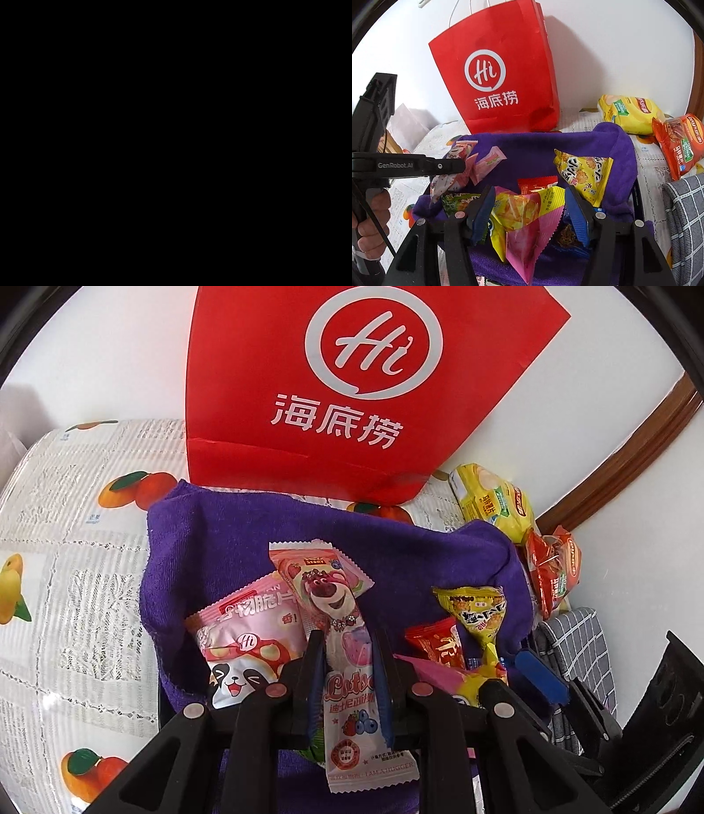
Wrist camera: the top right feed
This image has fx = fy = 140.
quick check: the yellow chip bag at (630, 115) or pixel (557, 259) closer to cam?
Pixel (557, 259).
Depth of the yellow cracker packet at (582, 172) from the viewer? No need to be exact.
15 centimetres.
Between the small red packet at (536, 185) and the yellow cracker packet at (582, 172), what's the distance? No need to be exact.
6 centimetres.
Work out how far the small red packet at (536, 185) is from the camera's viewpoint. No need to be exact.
18 centimetres.
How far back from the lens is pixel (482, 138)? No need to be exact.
28 centimetres.
